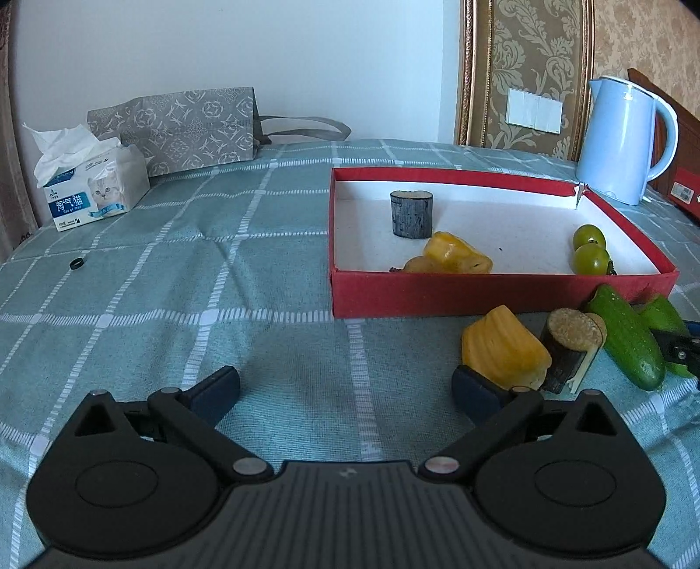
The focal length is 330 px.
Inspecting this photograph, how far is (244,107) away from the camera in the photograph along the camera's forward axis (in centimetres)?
40.5

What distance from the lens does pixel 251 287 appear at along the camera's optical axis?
212 millimetres

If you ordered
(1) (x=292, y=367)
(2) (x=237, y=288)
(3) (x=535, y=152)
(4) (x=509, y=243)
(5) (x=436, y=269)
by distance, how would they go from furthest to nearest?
(3) (x=535, y=152) > (4) (x=509, y=243) > (2) (x=237, y=288) > (5) (x=436, y=269) > (1) (x=292, y=367)

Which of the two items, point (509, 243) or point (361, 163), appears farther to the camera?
point (361, 163)

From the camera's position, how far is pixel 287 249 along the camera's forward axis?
0.253 m

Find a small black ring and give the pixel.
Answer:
(78,264)

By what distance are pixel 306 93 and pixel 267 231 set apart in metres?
0.547

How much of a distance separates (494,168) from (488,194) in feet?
0.576

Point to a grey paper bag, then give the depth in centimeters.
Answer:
(184, 127), 39.9 centimeters

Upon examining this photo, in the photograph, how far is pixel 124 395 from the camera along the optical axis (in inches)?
5.47

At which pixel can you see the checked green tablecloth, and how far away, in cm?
(175, 285), 21.5 cm

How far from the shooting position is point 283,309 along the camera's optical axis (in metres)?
0.196

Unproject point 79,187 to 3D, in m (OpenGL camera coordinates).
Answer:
(-0.331, 0.128, -0.289)

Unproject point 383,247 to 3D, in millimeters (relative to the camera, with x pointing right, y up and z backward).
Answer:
(28, 34, -253)

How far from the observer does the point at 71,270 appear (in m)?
0.234

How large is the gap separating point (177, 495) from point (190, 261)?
223 mm

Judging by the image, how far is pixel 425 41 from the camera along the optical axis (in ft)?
1.926

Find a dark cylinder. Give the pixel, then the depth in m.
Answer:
[411,213], 0.250 m

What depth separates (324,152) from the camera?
19.43 inches

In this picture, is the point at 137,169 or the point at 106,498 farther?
the point at 137,169

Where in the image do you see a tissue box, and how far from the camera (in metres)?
[94, 193], 0.300 metres

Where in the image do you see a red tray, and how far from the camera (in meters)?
(438,302), 0.184 meters

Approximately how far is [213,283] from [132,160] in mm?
274
